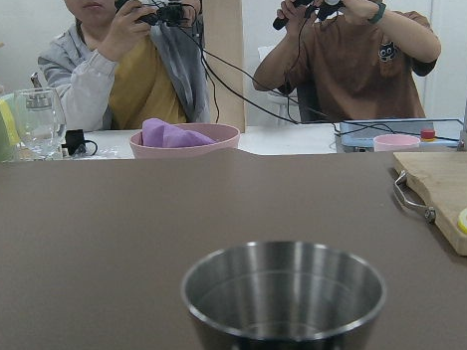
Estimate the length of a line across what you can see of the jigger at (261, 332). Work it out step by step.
Real size ≈ 5.9 cm
Endpoints: (197, 332), (367, 332)
Size in pixels = 367 - 197 = 170 px
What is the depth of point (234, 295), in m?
0.197
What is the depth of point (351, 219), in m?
0.430
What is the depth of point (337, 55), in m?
1.522
